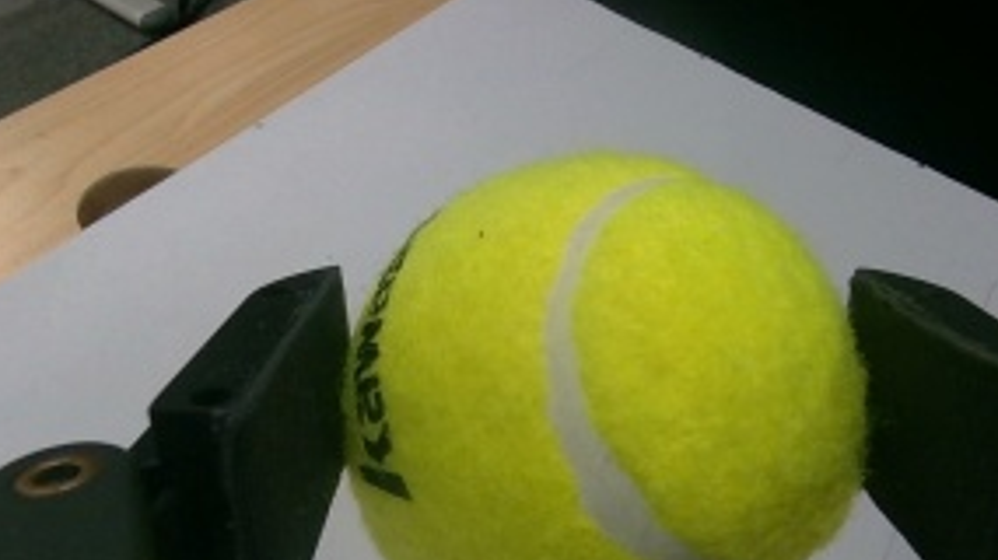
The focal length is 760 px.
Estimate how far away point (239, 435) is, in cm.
7.5
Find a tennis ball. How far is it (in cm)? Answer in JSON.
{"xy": [604, 379], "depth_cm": 8.3}
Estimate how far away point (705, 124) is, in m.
0.378
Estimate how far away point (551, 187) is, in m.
0.094
